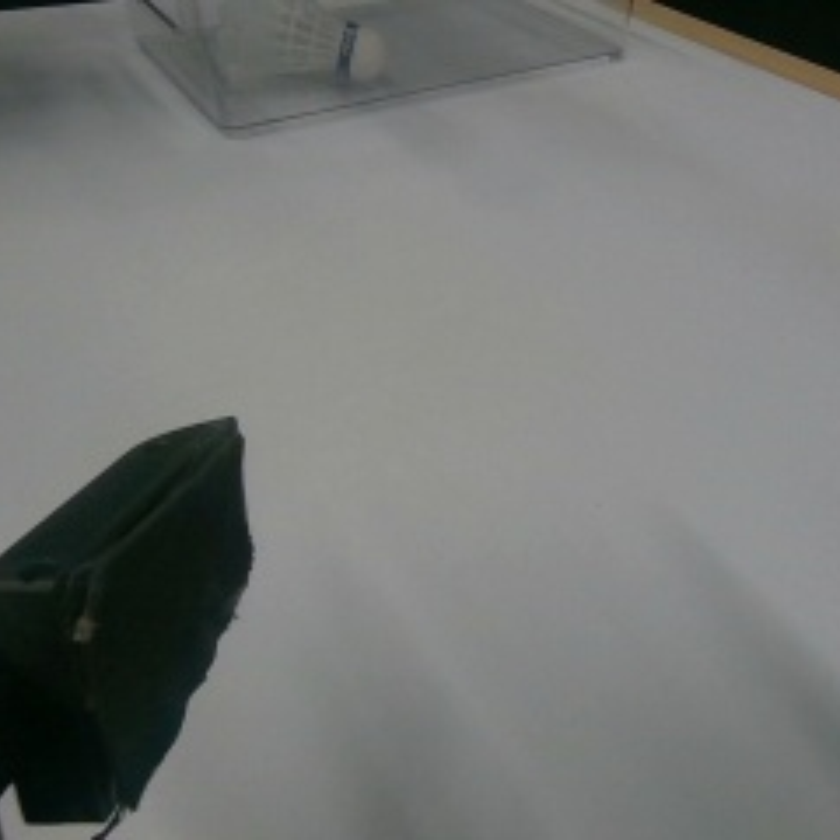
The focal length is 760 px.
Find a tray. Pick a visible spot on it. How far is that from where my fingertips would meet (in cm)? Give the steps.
Where the fingertips would meet: pixel (545, 463), depth ≈ 11.2 cm
Tray: pixel (446, 43), depth ≈ 46.2 cm
Forward = object depth - fingertip depth = 46.2 - 11.2 = 35.0 cm
Right of the fingertips ≈ -3.2 cm
Down from the fingertips ≈ -23.5 cm
Straight-line distance = √(forward² + right² + down²) = √(35.0² + (-3.2)² + (-23.5)²) = 42.3 cm
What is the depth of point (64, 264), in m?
0.28
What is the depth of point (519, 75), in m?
0.43
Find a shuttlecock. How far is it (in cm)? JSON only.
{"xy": [306, 36], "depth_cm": 41.0}
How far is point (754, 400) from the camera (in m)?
0.23
